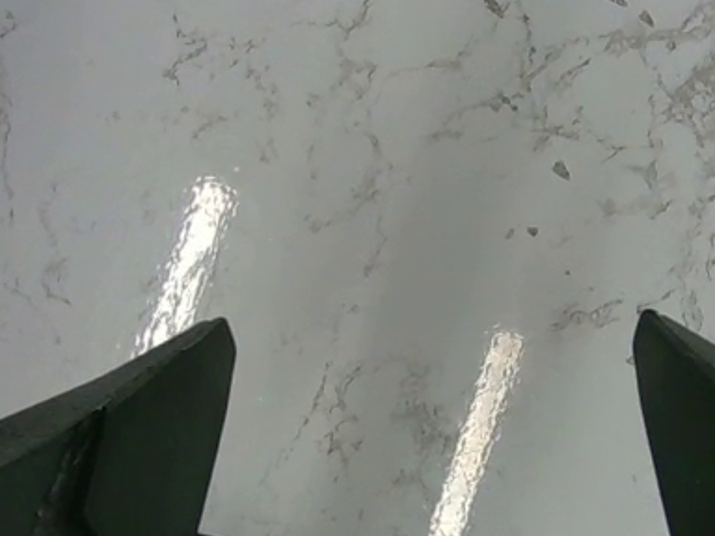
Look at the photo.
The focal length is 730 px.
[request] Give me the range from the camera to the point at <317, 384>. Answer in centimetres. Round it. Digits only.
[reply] 35
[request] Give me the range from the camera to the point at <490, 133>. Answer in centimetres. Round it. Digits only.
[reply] 35
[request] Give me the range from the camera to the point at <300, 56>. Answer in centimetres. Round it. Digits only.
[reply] 34
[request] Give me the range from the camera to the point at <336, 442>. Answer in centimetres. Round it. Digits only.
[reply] 35
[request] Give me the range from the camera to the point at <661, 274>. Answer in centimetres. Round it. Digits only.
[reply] 36
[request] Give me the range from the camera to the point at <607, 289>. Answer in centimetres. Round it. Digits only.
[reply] 36
